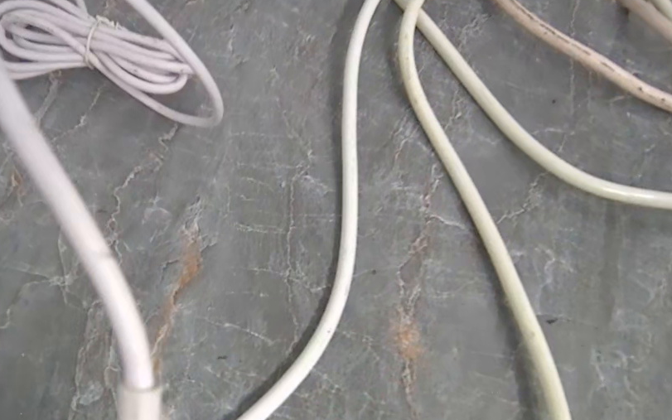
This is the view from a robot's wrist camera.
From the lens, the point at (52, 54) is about 25.7 centimeters away.
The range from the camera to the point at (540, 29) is 34.4 centimeters.
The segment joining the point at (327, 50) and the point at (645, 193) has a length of 16.5 centimeters.
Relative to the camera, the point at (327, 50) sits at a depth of 31.6 centimeters.
